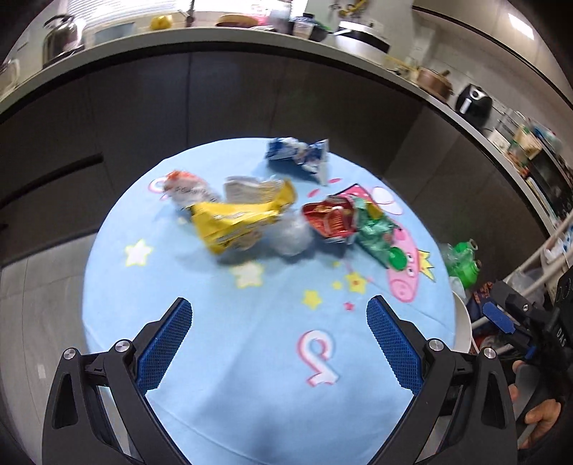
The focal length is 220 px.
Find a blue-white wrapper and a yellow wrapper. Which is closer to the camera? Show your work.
Blue-white wrapper: pixel (311, 157), depth ≈ 35.6 cm
Yellow wrapper: pixel (219, 223), depth ≈ 20.8 cm
Comparison: 20.8 < 35.6
Closer: yellow wrapper
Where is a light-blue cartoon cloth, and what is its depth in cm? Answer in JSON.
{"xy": [279, 373], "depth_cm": 18.5}
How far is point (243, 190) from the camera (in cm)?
25.9
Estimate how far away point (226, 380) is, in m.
0.170
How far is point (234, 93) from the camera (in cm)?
62.7
